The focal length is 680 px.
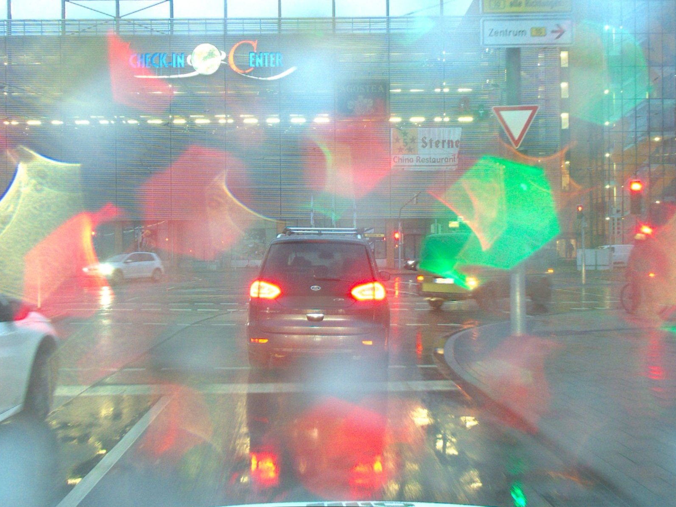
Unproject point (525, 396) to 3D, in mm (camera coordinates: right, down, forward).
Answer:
(1937, 1412, 7106)

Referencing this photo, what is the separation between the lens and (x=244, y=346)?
26.2 feet

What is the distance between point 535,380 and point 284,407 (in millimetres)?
2940

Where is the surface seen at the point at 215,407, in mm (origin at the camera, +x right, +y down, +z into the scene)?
(-1395, 1667, 7726)

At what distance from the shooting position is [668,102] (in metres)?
11.8

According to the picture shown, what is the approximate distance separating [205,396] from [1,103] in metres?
6.83

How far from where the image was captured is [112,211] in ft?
219

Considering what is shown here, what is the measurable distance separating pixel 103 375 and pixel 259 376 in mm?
1941

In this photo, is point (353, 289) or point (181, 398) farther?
point (353, 289)

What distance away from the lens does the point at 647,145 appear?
11.8m

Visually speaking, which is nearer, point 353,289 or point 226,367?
point 353,289

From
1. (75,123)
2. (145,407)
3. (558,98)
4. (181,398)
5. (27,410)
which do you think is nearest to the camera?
(27,410)

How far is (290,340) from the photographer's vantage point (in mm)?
8024

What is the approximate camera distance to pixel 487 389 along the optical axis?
775cm

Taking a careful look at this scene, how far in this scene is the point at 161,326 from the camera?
1367cm

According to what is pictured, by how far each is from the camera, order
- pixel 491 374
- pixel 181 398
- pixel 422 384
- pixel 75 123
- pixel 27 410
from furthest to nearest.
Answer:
pixel 75 123, pixel 491 374, pixel 422 384, pixel 181 398, pixel 27 410

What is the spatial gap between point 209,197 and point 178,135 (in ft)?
21.5

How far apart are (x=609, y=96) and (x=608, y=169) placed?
122cm

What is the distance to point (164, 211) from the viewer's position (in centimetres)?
6648

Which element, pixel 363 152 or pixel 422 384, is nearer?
pixel 422 384

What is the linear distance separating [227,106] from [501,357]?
6038cm

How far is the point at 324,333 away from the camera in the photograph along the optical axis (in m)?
7.94

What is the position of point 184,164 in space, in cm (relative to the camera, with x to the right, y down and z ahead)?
(-1501, -835, 6655)
